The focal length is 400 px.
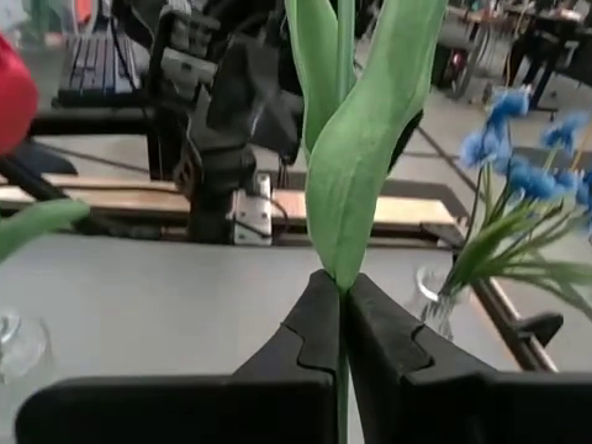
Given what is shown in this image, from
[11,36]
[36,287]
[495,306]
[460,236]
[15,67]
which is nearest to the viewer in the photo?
[15,67]

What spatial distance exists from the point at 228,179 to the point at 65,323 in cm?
23.8

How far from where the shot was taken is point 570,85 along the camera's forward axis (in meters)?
5.210

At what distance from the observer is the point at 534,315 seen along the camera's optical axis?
0.492 metres

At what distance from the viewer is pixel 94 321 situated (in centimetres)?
42.4

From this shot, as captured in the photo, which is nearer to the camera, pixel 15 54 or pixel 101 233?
pixel 15 54

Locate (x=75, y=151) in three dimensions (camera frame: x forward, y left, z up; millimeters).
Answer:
(706, 388, 125)

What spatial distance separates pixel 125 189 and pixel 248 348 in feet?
1.164

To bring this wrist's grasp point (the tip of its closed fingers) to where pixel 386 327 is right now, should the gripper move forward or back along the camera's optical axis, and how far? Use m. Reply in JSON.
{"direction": "back", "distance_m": 0.036}

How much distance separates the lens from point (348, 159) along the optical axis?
0.100 m

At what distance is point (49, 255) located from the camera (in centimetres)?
49.0

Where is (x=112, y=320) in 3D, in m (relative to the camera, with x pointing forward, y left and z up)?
(0.429, 0.197, -0.105)

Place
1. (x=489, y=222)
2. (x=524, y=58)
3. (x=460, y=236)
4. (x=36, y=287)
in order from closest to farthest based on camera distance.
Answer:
1. (x=489, y=222)
2. (x=36, y=287)
3. (x=460, y=236)
4. (x=524, y=58)

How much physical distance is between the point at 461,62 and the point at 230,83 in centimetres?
500.4

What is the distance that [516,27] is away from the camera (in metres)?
4.096

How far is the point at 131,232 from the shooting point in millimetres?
537

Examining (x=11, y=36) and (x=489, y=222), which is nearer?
(x=489, y=222)

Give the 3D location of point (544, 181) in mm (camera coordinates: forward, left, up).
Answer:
(259, -164, 26)

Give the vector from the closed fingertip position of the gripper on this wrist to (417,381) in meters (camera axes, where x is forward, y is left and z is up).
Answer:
(-0.054, -0.005, -0.003)

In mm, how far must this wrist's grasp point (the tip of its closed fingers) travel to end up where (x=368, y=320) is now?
33

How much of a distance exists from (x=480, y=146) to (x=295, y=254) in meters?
0.327

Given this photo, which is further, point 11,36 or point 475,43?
point 475,43

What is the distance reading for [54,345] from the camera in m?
0.394

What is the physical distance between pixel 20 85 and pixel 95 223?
0.416 meters

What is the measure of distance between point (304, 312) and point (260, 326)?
38.7cm

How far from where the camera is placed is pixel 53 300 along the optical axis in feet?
1.435

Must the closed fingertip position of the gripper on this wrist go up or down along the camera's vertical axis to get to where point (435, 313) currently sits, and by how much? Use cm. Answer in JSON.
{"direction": "down", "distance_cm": 6.4}
